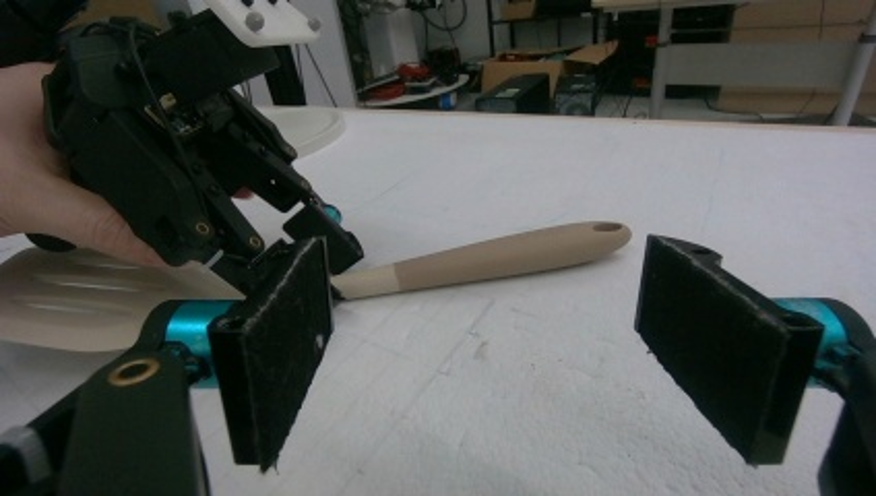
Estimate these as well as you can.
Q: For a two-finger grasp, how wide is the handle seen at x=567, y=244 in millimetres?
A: About 19 millimeters
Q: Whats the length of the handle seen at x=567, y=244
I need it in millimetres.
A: About 141 millimeters
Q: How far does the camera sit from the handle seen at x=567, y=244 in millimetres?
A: About 211 millimeters
